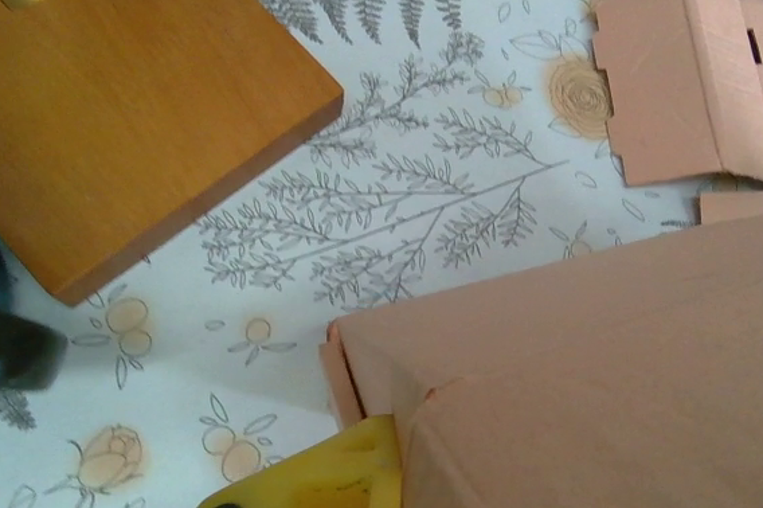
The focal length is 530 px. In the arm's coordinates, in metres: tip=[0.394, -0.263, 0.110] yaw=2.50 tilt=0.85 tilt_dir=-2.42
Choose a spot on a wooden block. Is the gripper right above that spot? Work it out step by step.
Wooden block: at (132, 96)
Spot straight below the gripper: (347, 448)
Gap right in the image ≈ -0.081 m
Gap up in the image ≈ 0.113 m
Image right, in the arm's axes = (cos(yaw), sin(yaw)) = (cos(2.50), sin(2.50)) = (-0.801, 0.598)
Image up, in the arm's axes = (-sin(yaw), cos(yaw)) = (-0.598, -0.801)
Move = gap right × image right + gap up × image up = -0.081 × (-0.801, 0.598) + 0.113 × (-0.598, -0.801) = (-0.003, -0.139) m
New position = tip + move = (0.394, -0.263) + (-0.003, -0.139) = (0.391, -0.402) m
Distance to move = √((-0.003)² + (-0.139)²) = 0.139 m
Lined up (within 0.02 m)? 0.139 ≥ 0.02, so no
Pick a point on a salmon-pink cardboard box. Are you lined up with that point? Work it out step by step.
Salmon-pink cardboard box: at (708, 54)
Spot straight below the gripper: (347, 448)
Gap right in the image ≈ 0.151 m
Gap up in the image ≈ 0.162 m
Image right, in the arm's axes = (cos(yaw), sin(yaw)) = (cos(2.50), sin(2.50)) = (-0.801, 0.598)
Image up, in the arm's axes = (-sin(yaw), cos(yaw)) = (-0.598, -0.801)
Move = gap right × image right + gap up × image up = 0.151 × (-0.801, 0.598) + 0.162 × (-0.598, -0.801) = (-0.218, -0.039) m
New position = tip + move = (0.394, -0.263) + (-0.218, -0.039) = (0.176, -0.302) m
Distance to move = √((-0.218)² + (-0.039)²) = 0.221 m
Lined up (within 0.02 m)? 0.221 ≥ 0.02, so no
